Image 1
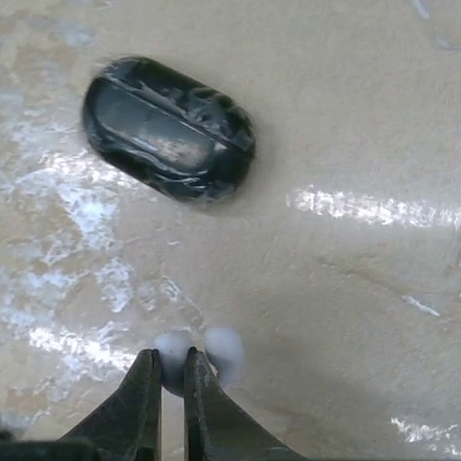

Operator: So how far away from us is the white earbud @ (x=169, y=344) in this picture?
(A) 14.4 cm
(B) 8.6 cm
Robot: A
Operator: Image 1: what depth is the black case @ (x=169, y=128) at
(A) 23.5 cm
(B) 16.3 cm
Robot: B
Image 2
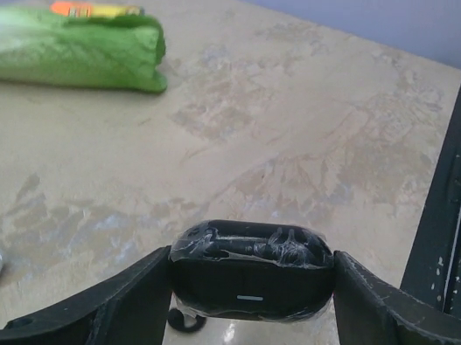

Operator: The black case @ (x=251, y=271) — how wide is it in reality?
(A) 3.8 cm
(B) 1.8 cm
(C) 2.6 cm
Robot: A
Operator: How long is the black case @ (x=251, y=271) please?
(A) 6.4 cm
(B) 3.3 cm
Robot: A
